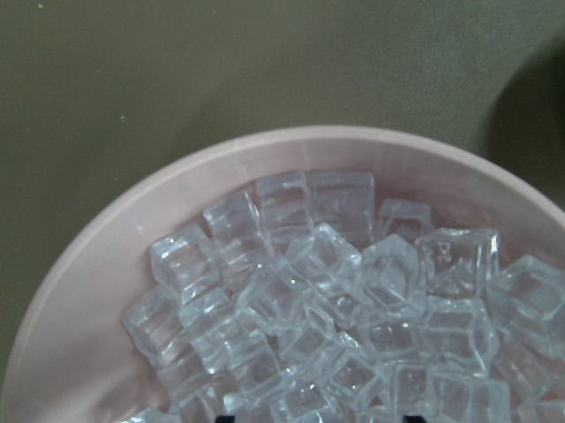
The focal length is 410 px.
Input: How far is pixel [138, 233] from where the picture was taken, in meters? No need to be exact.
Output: 0.14
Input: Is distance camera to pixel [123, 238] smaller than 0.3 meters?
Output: yes
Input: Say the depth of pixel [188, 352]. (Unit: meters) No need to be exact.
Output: 0.17
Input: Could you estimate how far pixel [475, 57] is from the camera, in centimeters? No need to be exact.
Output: 21
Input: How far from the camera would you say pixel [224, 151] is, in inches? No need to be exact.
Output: 5
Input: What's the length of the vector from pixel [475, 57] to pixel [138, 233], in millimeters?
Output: 183
